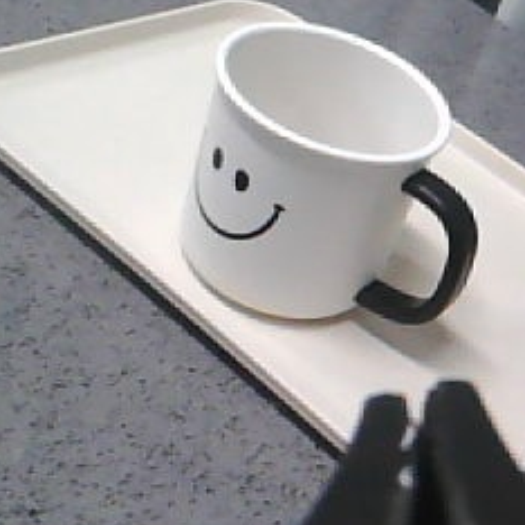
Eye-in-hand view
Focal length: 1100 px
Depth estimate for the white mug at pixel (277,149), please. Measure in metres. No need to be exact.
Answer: 0.39 m
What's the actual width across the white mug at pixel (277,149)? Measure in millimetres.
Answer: 103 mm
